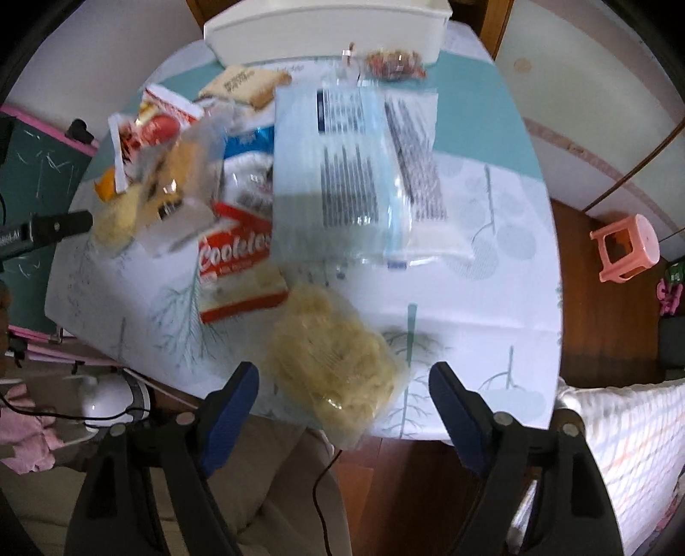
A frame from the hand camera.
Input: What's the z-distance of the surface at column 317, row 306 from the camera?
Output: ~14.1 centimetres.
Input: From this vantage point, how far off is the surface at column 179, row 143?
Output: ~14.4 centimetres.
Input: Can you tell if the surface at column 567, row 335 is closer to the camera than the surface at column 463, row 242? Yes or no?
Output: No.
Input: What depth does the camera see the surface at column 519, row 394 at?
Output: ~14.6 centimetres.
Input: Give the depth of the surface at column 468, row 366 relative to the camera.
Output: ~15.4 centimetres.
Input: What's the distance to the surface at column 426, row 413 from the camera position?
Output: ~15.1 centimetres.
